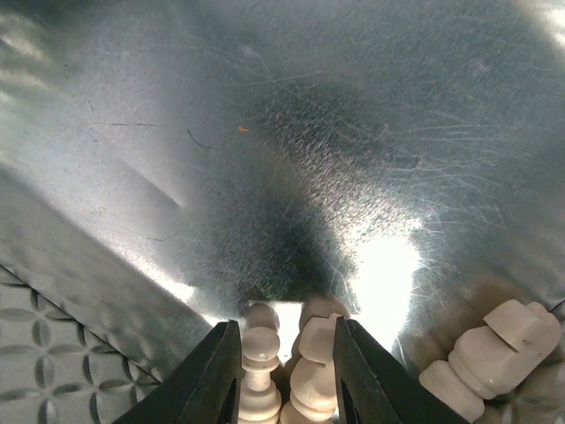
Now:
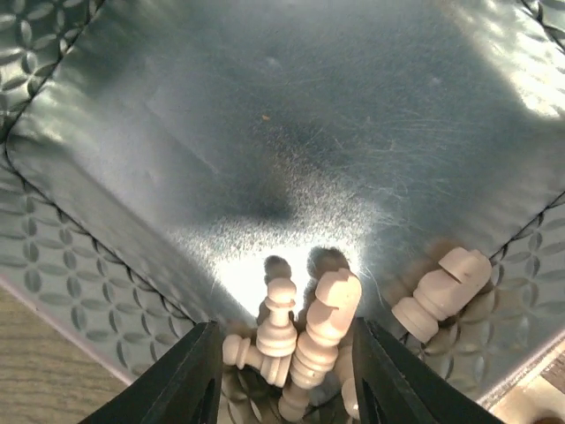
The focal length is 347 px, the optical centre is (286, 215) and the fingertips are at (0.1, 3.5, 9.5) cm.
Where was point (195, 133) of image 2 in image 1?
[150, 154]
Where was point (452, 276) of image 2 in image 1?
[505, 342]
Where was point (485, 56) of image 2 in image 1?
[556, 30]
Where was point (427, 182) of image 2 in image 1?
[469, 210]
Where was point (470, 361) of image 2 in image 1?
out of view
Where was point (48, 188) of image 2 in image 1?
out of view
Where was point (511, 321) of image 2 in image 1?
out of view
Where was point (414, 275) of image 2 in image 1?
[450, 329]
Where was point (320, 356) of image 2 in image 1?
out of view
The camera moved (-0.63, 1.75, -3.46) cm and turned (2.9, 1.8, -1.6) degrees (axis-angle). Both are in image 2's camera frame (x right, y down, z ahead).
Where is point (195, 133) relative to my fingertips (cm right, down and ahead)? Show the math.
Same point in image 1: (150, 154)
Lens distortion: small
Corrected for the turn = (150, 154) rotated by (-2.9, -1.8, 1.6) degrees = (140, 167)
Disparity in x = 140 - 195 = -55 px
Pixels from centre = 140 - 286 = -146 px
Depth = (focal length * move right - pixels from centre * move ahead) / disparity = (347 * (-0.63) - (-146) * (-3.46)) / (-55) = (-218.61 - 505.16) / (-55) = -723.77 / (-55) = 13.2 cm
Right of the camera = (x - centre x) * depth / focal length = (195 - 286) * 13.2 / 347 = -3.5 cm
Down from the camera = (y - centre y) * depth / focal length = (133 - 215) * 13.2 / 347 = -3.1 cm
From the fingertips = (right, down, depth) - fingertips = (-3.5, -3.1, 13.2) - (0.1, 3.5, 9.5) = (-3.6, -6.6, 3.7) cm
Between the fingers? no
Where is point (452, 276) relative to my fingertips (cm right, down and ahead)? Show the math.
Same point in image 1: (505, 342)
Lens distortion: small
Corrected for the turn = (505, 342) rotated by (-2.9, -1.8, 1.6) degrees = (490, 366)
Disparity in y = 366 - 276 = 90 px
Pixels from centre = 366 - 215 = 151 px
Depth = (focal length * move down - pixels from centre * move ahead) / disparity = (347 * 1.75 - 151 * (-3.46)) / 90 = (607.25 - (-522.46)) / 90 = 1129.71 / 90 = 12.6 cm
Right of the camera = (x - centre x) * depth / focal length = (452 - 286) * 12.6 / 347 = 6.0 cm
Down from the camera = (y - centre y) * depth / focal length = (276 - 215) * 12.6 / 347 = 2.2 cm
From the fingertips = (right, down, depth) - fingertips = (6.0, 2.2, 12.6) - (0.1, 3.5, 9.5) = (5.9, -1.3, 3.1) cm
Between the fingers? no
